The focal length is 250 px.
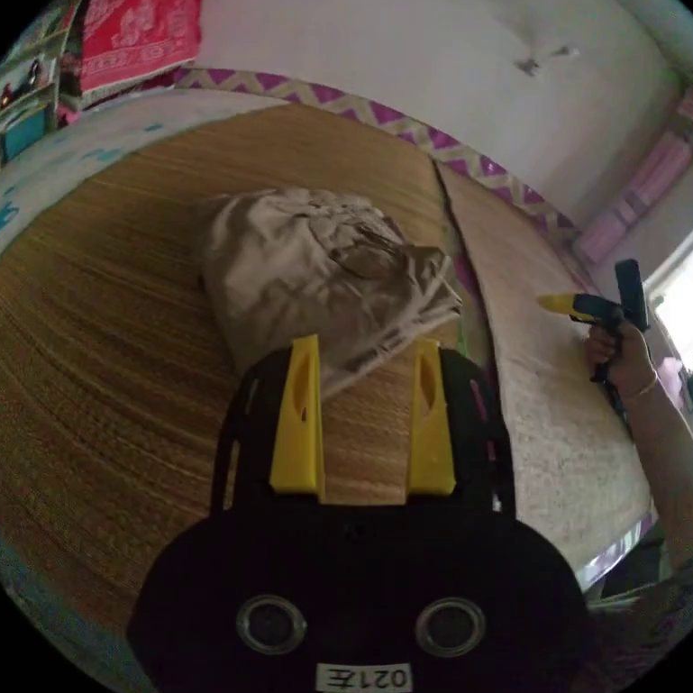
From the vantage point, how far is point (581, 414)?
42.3 cm

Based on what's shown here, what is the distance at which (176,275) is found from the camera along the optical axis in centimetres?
28.8

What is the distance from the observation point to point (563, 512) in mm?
285

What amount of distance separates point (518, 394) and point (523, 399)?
0.047 feet

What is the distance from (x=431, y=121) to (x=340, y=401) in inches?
67.09

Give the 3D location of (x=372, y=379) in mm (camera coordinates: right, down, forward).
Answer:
(30, 39, 293)

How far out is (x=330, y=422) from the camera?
0.253 metres

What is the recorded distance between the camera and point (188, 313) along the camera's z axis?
0.890 feet

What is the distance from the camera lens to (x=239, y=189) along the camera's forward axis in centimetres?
42.0

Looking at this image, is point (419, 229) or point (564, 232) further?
point (564, 232)

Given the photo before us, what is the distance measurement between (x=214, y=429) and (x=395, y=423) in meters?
0.190

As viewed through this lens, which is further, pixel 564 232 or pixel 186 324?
pixel 564 232

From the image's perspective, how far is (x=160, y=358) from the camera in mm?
235

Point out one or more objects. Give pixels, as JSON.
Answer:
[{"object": "light brown pants", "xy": [321, 273]}]

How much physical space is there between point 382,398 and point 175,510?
244mm

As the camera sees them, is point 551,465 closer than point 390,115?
Yes

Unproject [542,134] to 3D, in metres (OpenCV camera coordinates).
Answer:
(1.224, -1.355, 0.927)

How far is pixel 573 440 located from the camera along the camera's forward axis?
0.377m
